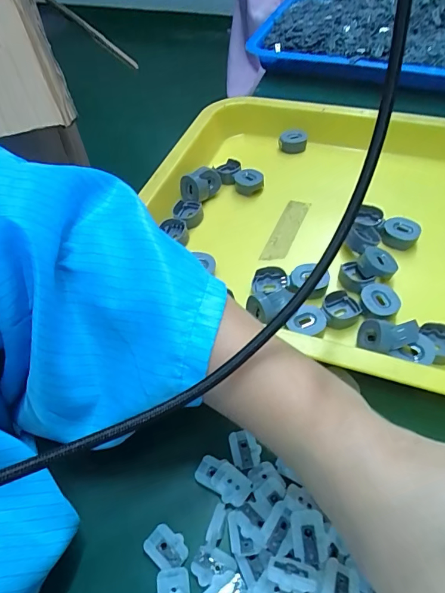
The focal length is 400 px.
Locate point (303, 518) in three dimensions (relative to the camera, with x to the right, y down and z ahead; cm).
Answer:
(3.9, 10.8, 19.5)

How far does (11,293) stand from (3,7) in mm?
600

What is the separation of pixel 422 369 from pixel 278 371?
11.1 cm

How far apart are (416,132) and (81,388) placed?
0.388 metres

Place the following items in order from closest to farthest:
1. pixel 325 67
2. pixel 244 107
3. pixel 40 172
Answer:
pixel 40 172 → pixel 244 107 → pixel 325 67

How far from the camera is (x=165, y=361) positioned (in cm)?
18.7

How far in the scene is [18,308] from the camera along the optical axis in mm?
193

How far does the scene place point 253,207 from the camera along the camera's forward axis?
369mm

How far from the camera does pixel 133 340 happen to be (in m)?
0.200

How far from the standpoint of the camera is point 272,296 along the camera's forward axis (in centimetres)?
27.4

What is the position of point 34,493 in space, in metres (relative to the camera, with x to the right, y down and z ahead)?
(-0.086, 0.090, 0.183)

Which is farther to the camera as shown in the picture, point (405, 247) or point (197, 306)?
point (405, 247)

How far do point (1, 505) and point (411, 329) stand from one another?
0.241 m

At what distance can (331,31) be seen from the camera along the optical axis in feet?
1.688

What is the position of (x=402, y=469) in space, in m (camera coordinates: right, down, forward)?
(0.063, 0.060, 0.140)

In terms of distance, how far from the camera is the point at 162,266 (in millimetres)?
201

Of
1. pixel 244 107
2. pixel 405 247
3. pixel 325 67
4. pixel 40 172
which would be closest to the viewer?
pixel 40 172

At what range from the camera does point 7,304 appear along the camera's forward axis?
18.7 cm

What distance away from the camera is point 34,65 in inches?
21.78

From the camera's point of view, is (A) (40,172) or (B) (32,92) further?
(B) (32,92)

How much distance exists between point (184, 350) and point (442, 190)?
0.313 m

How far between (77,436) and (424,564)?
0.552ft

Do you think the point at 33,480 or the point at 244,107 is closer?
the point at 33,480
